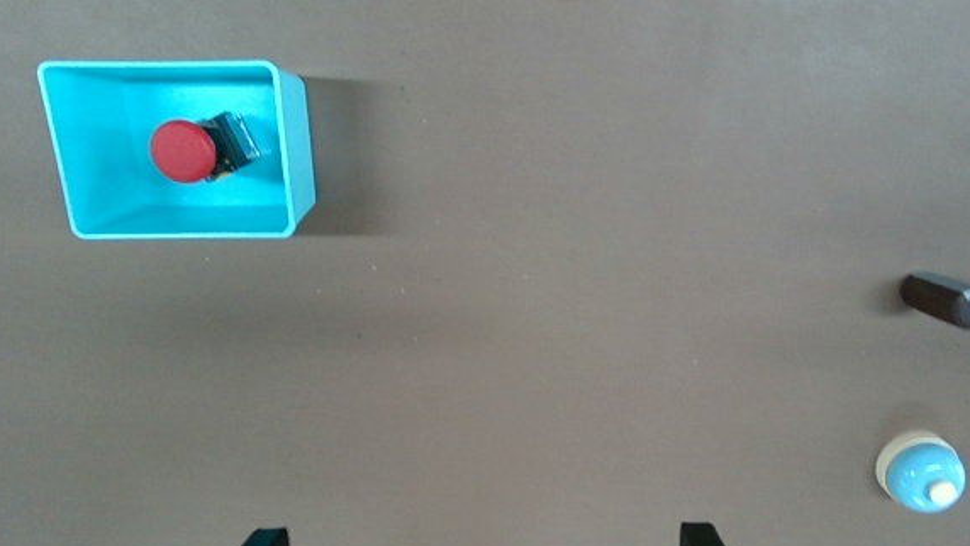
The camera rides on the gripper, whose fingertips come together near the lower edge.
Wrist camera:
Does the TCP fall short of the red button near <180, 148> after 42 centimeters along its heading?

No

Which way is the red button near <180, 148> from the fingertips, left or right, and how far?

My estimate is 0.203 meters to the left.

